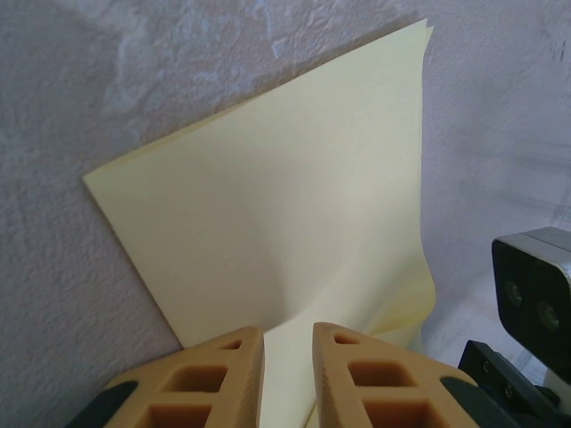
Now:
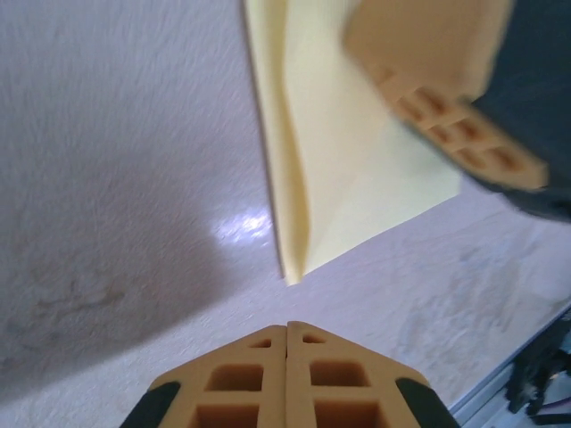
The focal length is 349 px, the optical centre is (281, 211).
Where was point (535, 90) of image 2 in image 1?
out of view
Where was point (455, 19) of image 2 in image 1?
out of view
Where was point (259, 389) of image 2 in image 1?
on the gripper
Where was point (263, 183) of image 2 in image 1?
out of view
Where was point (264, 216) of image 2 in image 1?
out of view
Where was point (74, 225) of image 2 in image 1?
out of view
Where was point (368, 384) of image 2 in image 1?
on the gripper
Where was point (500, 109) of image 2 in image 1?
out of view
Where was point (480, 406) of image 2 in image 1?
out of view
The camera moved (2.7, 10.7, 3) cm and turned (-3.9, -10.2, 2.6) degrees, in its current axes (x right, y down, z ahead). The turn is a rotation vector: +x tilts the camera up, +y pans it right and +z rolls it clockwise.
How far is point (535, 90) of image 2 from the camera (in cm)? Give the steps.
Match in image 1: out of view, so can't triangulate
Depth by eye ≈ 7.0 cm
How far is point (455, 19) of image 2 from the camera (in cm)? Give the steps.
Match in image 1: out of view, so can't triangulate
Depth by eye ≈ 7.4 cm
